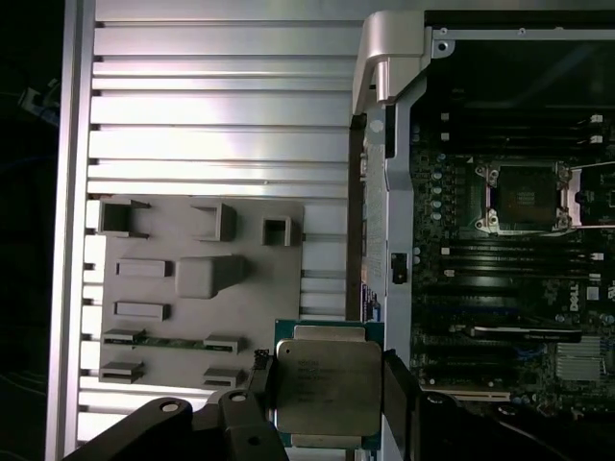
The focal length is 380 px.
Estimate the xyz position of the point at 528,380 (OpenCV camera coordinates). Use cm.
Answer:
(22.6, 14.5, 38.1)

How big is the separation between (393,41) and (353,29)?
0.199 meters

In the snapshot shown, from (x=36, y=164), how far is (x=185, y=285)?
1.335 metres

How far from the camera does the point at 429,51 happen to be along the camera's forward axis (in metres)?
0.246

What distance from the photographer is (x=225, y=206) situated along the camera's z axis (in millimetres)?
389

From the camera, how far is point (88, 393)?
0.426m

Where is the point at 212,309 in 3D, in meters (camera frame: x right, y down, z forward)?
(-0.101, 0.078, 0.413)

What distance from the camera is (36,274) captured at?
1278 mm

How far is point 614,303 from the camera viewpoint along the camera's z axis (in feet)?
1.245

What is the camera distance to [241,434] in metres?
0.089

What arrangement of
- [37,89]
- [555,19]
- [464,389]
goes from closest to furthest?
[555,19] → [464,389] → [37,89]

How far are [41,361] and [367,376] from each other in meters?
1.508

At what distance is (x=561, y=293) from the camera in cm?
38.2

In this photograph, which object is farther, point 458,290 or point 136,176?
point 136,176

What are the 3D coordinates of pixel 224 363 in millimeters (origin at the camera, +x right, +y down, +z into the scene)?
(-88, 136, 410)

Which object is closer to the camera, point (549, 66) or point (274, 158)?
point (549, 66)

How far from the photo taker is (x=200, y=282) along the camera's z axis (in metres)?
0.273

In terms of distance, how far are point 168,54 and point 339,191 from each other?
251mm

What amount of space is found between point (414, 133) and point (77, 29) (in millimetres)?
405

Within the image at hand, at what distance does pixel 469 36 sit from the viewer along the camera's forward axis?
24.5cm

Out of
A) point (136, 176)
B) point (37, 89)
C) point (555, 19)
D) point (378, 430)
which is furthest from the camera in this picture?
point (37, 89)

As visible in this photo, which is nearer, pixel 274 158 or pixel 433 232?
pixel 433 232

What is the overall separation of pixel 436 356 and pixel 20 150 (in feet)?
4.867
